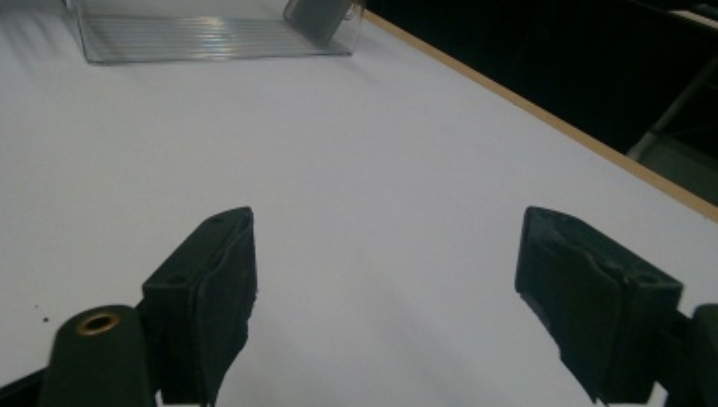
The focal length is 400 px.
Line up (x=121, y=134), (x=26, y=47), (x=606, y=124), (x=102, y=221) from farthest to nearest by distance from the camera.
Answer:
(x=606, y=124) → (x=26, y=47) → (x=121, y=134) → (x=102, y=221)

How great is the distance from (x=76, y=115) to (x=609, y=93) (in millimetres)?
1859

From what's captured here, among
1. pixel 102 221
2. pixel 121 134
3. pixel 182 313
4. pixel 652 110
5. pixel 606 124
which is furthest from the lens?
pixel 606 124

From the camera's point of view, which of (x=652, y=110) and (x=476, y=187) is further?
(x=652, y=110)

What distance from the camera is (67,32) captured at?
1.041 feet

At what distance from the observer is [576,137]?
471mm

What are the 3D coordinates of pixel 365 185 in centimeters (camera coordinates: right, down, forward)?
(0.4, -1.1, 25.8)

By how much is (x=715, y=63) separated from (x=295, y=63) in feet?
4.864

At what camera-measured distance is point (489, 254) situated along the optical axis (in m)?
0.237

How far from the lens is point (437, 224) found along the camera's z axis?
0.246 metres

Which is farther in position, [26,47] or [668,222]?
[668,222]

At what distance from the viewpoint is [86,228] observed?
0.594 ft

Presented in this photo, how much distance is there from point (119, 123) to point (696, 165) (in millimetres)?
1753

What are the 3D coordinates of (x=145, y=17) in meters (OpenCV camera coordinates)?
(-0.157, -0.137, 0.292)

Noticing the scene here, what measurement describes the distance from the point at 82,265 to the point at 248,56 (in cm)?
25.3

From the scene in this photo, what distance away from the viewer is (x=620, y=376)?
0.235 feet

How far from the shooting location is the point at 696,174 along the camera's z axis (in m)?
1.413

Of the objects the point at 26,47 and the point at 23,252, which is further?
the point at 26,47

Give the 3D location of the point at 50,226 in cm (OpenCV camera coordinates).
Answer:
(-13.9, 1.0, 17.7)

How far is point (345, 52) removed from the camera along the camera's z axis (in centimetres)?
42.8

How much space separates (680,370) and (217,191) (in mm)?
206

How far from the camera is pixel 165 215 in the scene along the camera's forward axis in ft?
0.652

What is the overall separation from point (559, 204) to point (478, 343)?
16.1 centimetres
